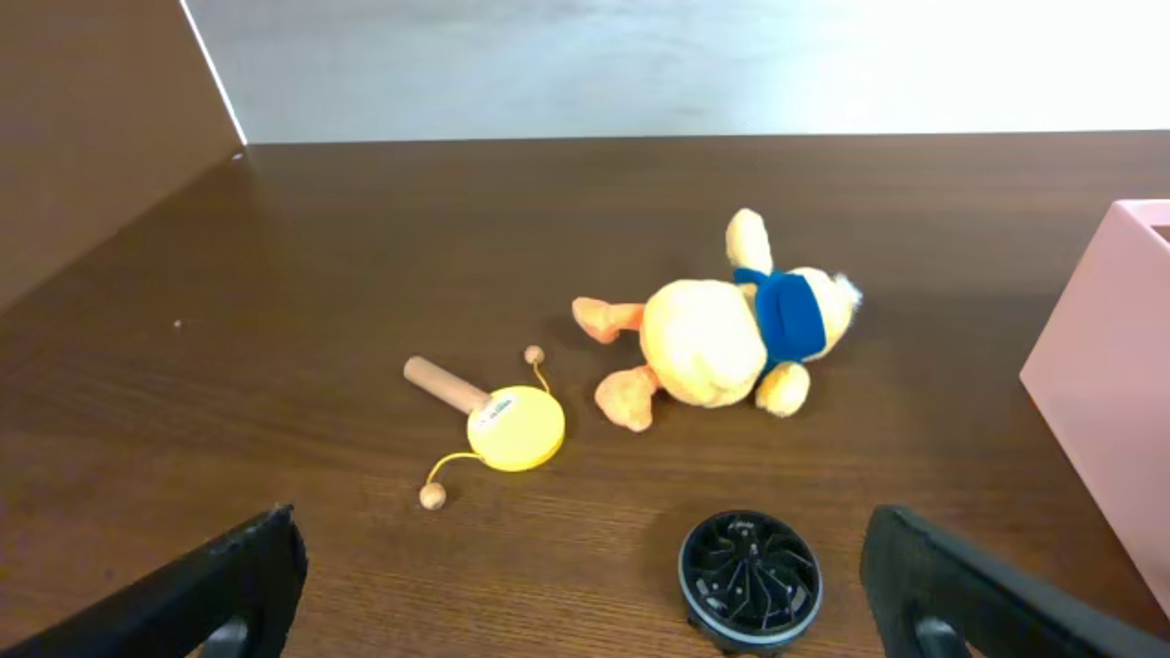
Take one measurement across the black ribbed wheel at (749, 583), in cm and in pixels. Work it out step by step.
True size ≈ 5.1 cm
Opposite edges: (680, 583), (821, 583)
Size in pixels = 821 - 680 = 141 px
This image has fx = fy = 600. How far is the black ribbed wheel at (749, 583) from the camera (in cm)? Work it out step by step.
Distance = focal length × true size / size in pixels = 600 × 5.1 / 141 = 21.7 cm
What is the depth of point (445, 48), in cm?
58.7
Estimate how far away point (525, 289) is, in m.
0.42
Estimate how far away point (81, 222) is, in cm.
51.9
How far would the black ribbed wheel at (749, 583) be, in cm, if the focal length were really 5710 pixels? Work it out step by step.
Distance = focal length × true size / size in pixels = 5710 × 5.1 / 141 = 206.5 cm
